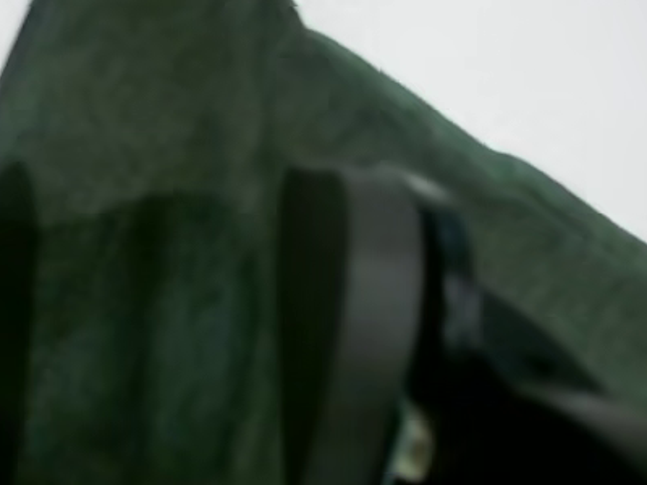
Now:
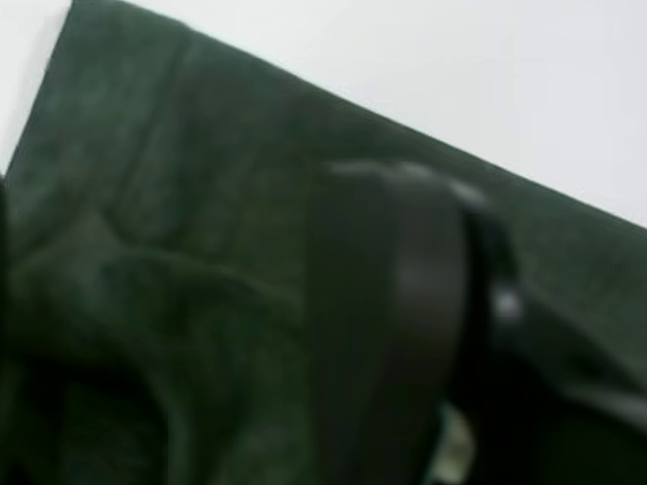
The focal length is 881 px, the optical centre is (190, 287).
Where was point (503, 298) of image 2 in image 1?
on the gripper
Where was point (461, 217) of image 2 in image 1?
on the gripper
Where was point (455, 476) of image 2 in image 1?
on the gripper
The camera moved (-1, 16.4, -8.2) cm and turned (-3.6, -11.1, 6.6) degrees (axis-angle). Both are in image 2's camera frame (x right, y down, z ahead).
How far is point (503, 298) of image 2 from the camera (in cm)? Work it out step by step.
Match in image 1: it moves with the camera, so can't triangulate
Estimated depth ~ 8.7 cm
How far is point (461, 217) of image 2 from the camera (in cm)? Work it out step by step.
Match in image 1: it moves with the camera, so can't triangulate
Estimated depth ~ 9.0 cm
